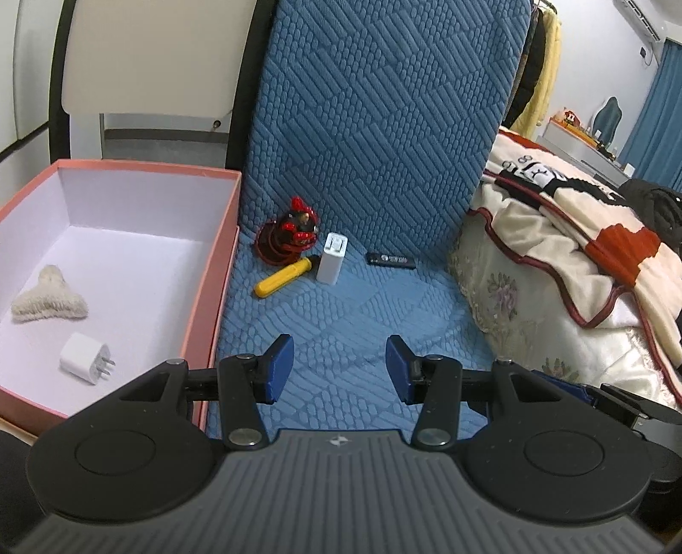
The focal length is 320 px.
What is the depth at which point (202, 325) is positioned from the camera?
0.750 feet

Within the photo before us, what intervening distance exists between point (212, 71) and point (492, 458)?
427 mm

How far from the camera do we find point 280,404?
0.934ft

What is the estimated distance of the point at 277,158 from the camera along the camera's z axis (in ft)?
1.31

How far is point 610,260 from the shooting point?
30.9 centimetres

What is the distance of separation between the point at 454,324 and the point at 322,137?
312 millimetres

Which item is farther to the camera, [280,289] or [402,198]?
[402,198]

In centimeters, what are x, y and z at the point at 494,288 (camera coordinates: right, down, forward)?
(22.2, 3.0, 43.2)

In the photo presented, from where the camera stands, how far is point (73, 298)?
0.849 feet

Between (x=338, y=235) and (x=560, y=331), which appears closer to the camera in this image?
(x=560, y=331)

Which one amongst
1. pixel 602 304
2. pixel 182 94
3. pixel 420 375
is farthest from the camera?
pixel 182 94

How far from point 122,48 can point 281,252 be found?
0.37 m

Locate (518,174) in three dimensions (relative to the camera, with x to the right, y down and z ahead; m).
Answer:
(0.305, -0.162, 0.478)

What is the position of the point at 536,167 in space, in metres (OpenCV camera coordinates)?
(0.360, -0.186, 0.496)

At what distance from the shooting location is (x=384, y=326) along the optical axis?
40.3cm

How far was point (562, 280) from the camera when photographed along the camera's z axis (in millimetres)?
321

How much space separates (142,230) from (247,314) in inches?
8.55

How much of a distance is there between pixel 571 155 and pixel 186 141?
2486 millimetres

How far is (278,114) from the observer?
362 mm

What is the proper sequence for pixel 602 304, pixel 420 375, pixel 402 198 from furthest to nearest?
pixel 402 198
pixel 602 304
pixel 420 375

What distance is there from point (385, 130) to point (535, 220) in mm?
250

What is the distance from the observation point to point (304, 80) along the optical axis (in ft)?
1.12

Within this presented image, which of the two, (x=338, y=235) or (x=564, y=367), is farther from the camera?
(x=338, y=235)
